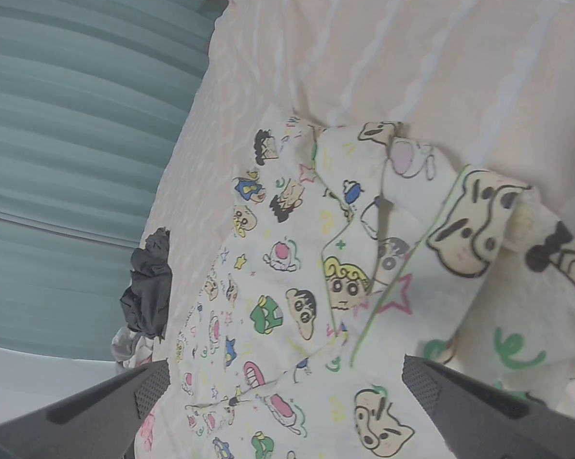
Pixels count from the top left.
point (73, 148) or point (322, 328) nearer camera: Point (322, 328)
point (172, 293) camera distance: 62.0 cm
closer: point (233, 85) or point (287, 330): Point (287, 330)
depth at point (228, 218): 41.6 cm
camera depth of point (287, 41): 28.3 cm
